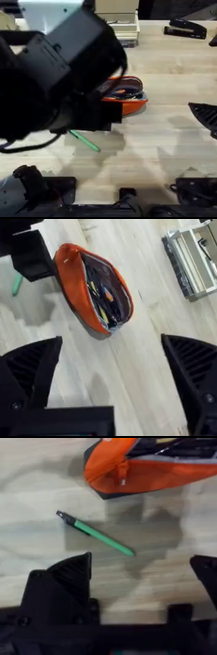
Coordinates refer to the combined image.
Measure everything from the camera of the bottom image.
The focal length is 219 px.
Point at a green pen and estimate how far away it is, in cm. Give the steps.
Pixel: (95, 535)
Edges: (56, 513), (134, 553)
Span in the image = √((134 - 56)² + (553 - 513)²) = 88 px
True span ≈ 14.7 cm
Depth = focal length × true span / span in the image = 219 × 14.7 / 88 = 36.6 cm
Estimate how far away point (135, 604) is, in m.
0.404
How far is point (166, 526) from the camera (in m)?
0.370
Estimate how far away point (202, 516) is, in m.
0.368
